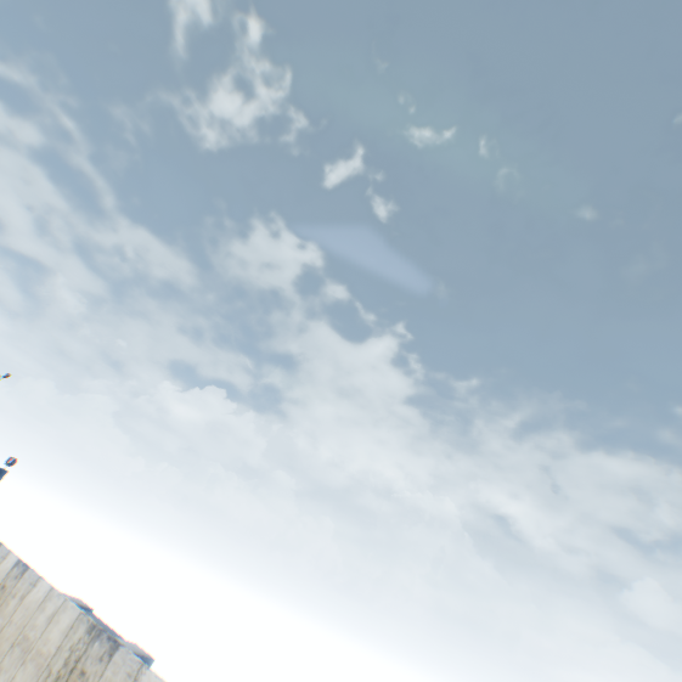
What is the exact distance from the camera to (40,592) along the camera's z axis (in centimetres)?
1312

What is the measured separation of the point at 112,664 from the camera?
9806 mm

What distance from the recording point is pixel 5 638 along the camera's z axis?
12441 millimetres

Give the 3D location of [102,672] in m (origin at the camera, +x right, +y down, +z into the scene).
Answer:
(-6.00, 8.27, 9.78)

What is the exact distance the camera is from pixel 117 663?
976 centimetres

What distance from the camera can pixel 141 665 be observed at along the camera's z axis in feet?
30.8

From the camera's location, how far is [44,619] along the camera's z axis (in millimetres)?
12150

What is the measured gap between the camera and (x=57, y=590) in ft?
42.1

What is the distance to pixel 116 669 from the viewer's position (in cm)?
966

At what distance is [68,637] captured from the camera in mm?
11138
